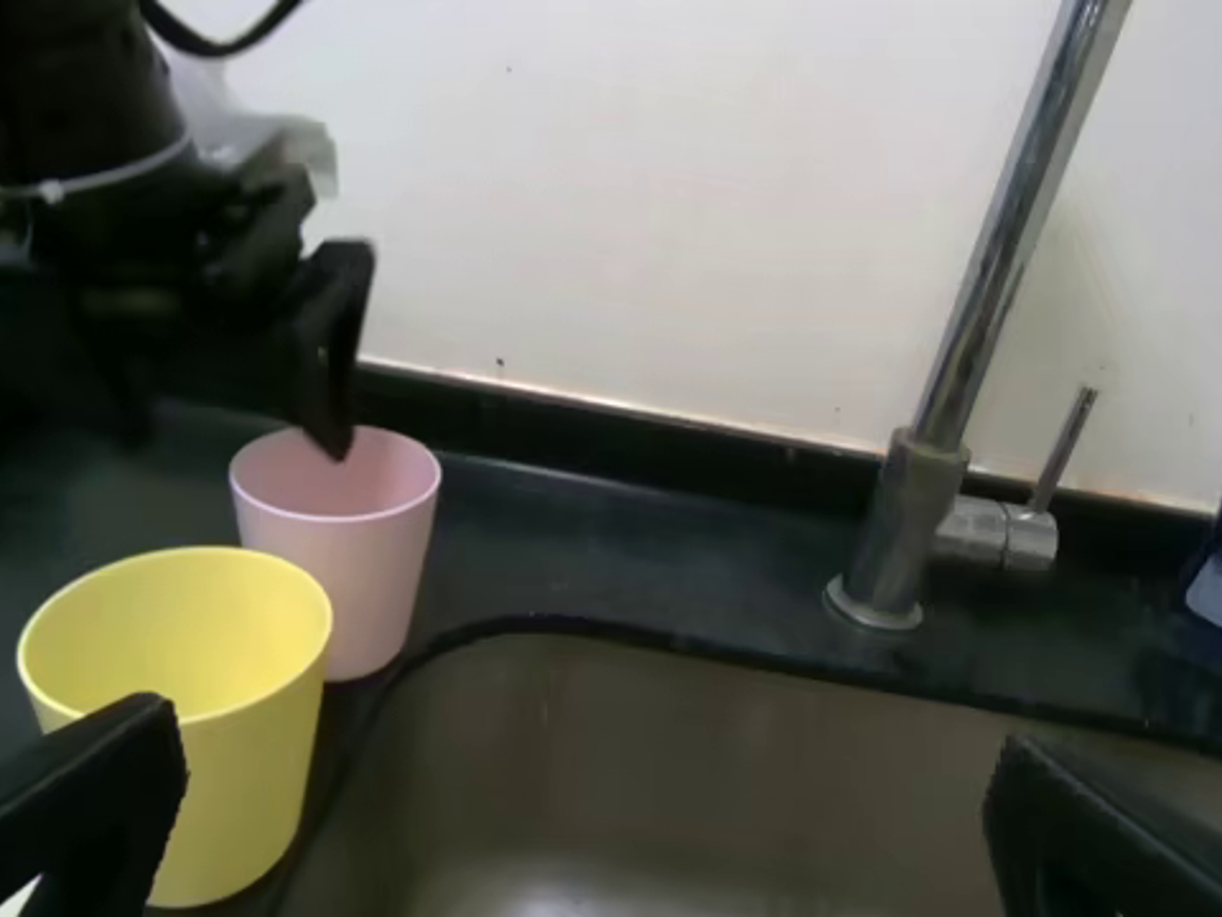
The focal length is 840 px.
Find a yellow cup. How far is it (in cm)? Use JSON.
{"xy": [194, 625], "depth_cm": 26.2}
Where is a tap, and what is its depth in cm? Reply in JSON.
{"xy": [930, 523], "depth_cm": 38.4}
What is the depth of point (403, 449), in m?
0.342
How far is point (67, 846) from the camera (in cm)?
7.6
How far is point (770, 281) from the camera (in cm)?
45.4
